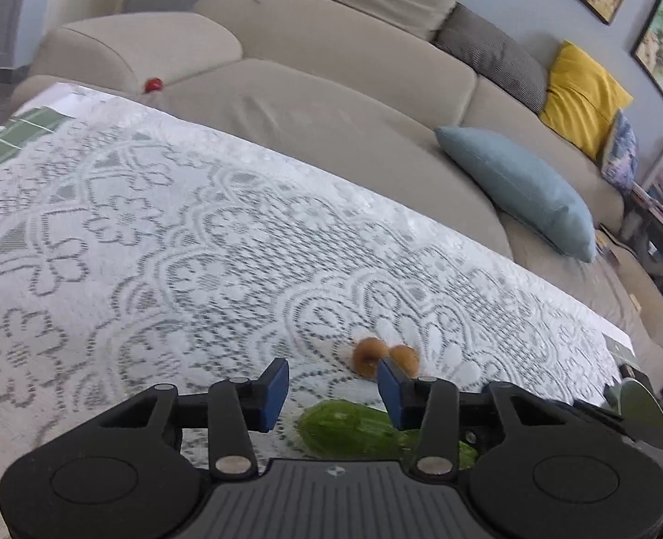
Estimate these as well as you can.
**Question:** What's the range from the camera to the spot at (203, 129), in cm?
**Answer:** 40.0 centimetres.

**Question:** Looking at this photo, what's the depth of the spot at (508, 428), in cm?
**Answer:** 6.6 centimetres.

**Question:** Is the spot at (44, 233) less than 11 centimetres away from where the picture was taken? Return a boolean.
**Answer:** False

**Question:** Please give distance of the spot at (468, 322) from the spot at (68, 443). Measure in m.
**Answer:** 0.337 metres.

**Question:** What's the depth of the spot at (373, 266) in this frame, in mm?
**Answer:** 325 millimetres.

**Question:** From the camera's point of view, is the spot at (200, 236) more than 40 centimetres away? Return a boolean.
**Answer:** False

